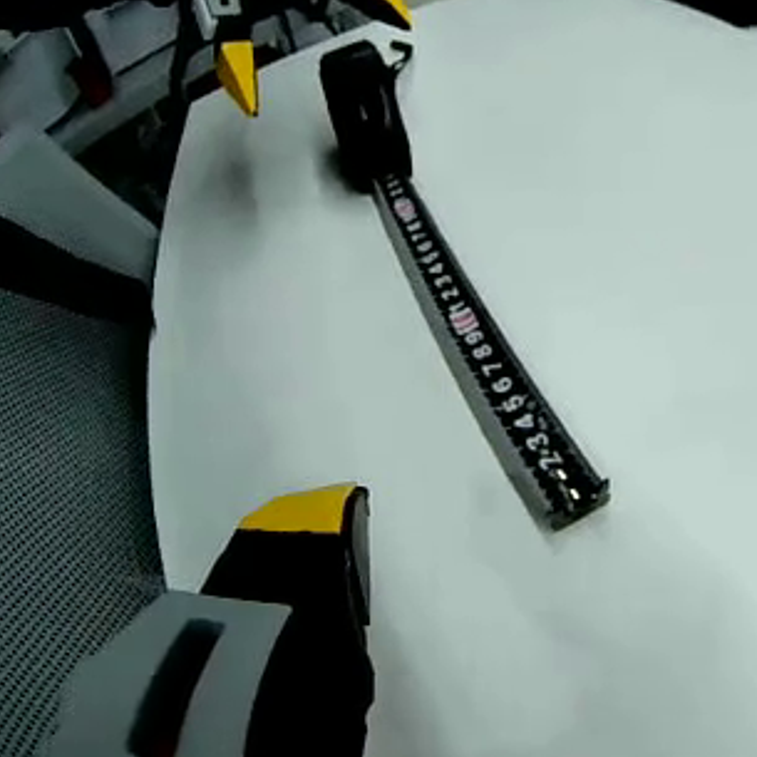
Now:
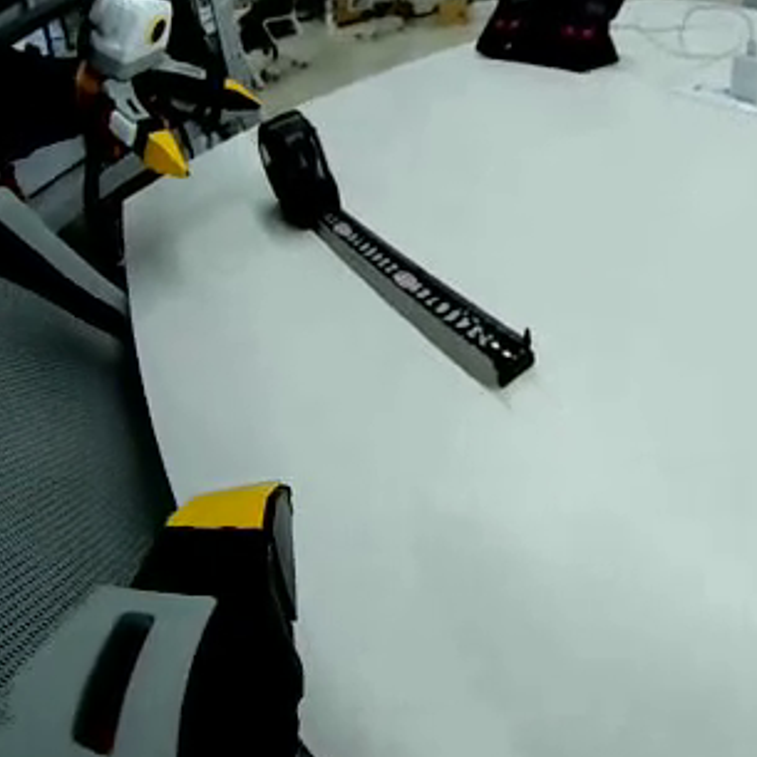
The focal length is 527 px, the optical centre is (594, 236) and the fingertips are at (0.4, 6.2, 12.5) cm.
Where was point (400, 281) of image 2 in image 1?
[442, 291]
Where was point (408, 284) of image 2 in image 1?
[448, 296]
